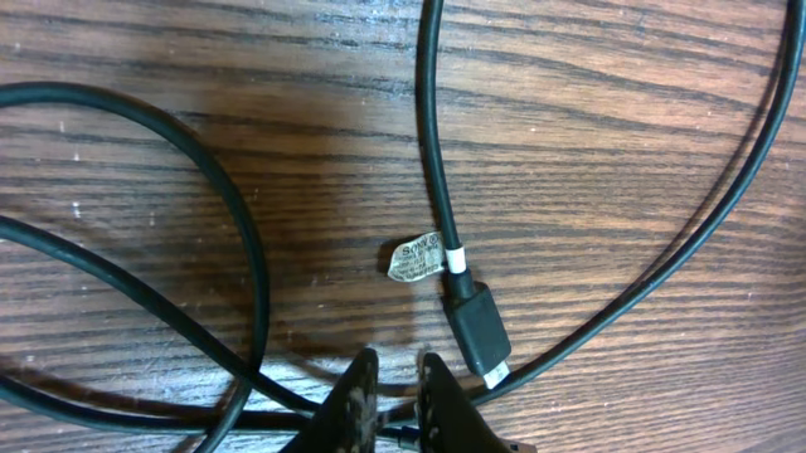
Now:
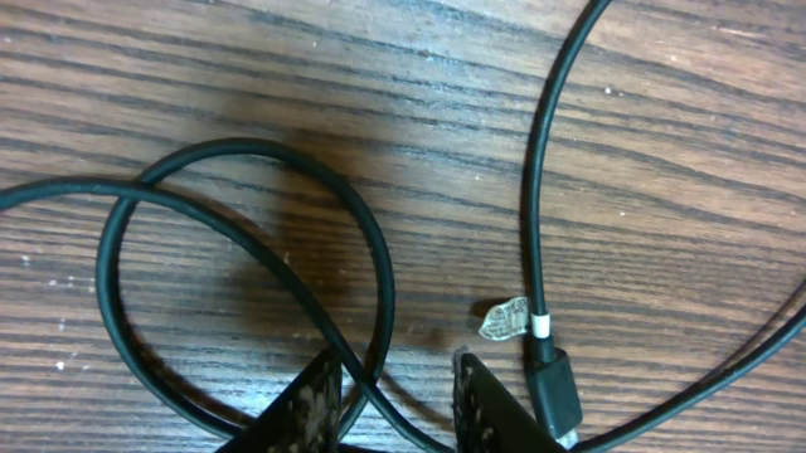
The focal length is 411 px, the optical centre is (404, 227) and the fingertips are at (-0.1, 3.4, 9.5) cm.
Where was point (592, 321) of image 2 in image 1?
[513, 249]
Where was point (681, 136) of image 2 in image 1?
[589, 36]
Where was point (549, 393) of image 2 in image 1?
[472, 329]
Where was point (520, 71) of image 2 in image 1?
out of view
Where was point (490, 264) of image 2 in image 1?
[393, 200]
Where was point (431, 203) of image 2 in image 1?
[314, 137]
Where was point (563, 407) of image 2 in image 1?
[489, 341]
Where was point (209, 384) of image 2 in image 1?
[91, 371]
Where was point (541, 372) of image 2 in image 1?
[460, 309]
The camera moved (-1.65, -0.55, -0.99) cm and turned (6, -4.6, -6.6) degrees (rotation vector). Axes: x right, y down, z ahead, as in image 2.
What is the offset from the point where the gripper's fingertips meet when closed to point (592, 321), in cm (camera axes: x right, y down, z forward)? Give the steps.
Match in image 1: (513, 249)
Lens distortion: small
With the camera's turn undone = (513, 249) rotated by (-6, 4.6, 6.6) degrees = (545, 308)
Disparity in x = 545 - 592 = -47 px
Pixels from centre = 545 - 404 = 141 px
Depth = (focal length * move right - pixels from centre * move ahead) / disparity = (411 * (-1.65) - 141 * (-0.99)) / (-47) = (-678.15 - (-139.59)) / (-47) = -538.56 / (-47) = 11.5 cm
Right of the camera = (x - centre x) * depth / focal length = (592 - 404) * 11.5 / 411 = 5.3 cm
Down from the camera = (y - centre y) * depth / focal length = (321 - 227) * 11.5 / 411 = 2.6 cm
From the fingertips = (right, down, depth) - fingertips = (5.3, 2.6, 11.5) - (-0.1, 3.4, 9.5) = (5.4, -0.8, 2.0) cm
Would closing now pinch that exact spot? no
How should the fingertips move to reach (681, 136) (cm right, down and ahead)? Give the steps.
Match in image 1: (589, 36)
Lens distortion: small
With the camera's turn undone = (589, 36) rotated by (-6, 4.6, 6.6) degrees = (640, 103)
Disparity in x = 640 - 681 = -41 px
Pixels from centre = 640 - 404 = 236 px
Depth = (focal length * move right - pixels from centre * move ahead) / disparity = (411 * (-1.65) - 236 * (-0.99)) / (-41) = (-678.15 - (-233.64)) / (-41) = -444.51 / (-41) = 10.8 cm
Right of the camera = (x - centre x) * depth / focal length = (681 - 404) * 10.8 / 411 = 7.3 cm
Down from the camera = (y - centre y) * depth / focal length = (136 - 227) * 10.8 / 411 = -2.4 cm
From the fingertips = (right, down, depth) - fingertips = (7.3, -2.4, 10.8) - (-0.1, 3.4, 9.5) = (7.4, -5.8, 1.3) cm
Would closing now pinch that exact spot? no
